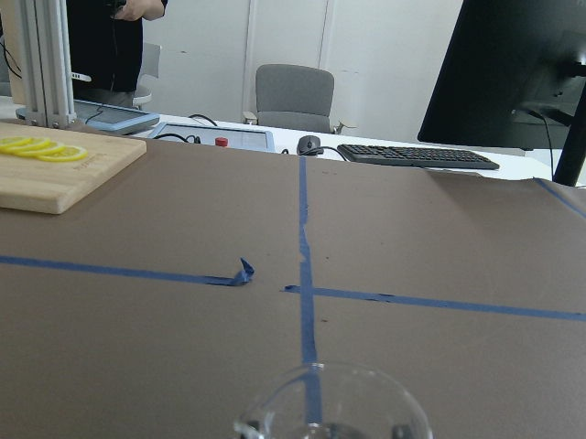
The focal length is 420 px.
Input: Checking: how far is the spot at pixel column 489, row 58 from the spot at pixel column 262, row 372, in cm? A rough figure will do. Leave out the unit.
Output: 68
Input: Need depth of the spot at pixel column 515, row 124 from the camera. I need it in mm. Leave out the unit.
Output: 804
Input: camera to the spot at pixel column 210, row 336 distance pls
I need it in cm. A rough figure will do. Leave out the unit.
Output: 28
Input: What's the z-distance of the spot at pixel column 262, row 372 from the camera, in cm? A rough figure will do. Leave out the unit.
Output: 26
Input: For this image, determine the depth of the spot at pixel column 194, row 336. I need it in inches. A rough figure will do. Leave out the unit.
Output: 11
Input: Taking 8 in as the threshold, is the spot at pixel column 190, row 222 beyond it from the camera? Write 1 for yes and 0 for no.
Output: 1
